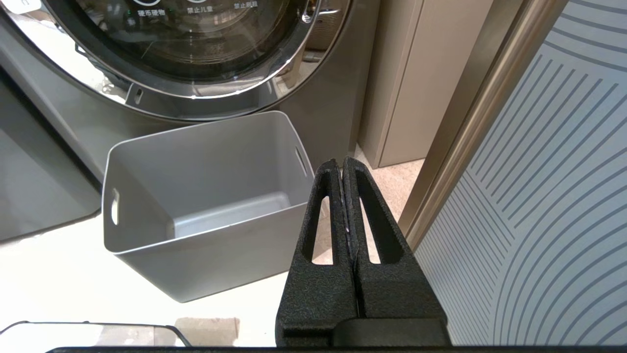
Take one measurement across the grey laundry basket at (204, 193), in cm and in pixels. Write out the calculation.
Actual size ≈ 36.2 cm
Endpoints: (190, 126), (226, 289)
Size in pixels = √((226 - 190)² + (289 - 126)²) = 167 px
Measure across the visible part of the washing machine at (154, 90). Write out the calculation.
Actual size ≈ 65.9 cm
Endpoints: (21, 90), (364, 90)
Size in pixels = 364 - 21 = 343 px
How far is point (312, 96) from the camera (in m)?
0.69
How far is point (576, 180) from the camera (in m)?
0.27
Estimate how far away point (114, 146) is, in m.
0.61
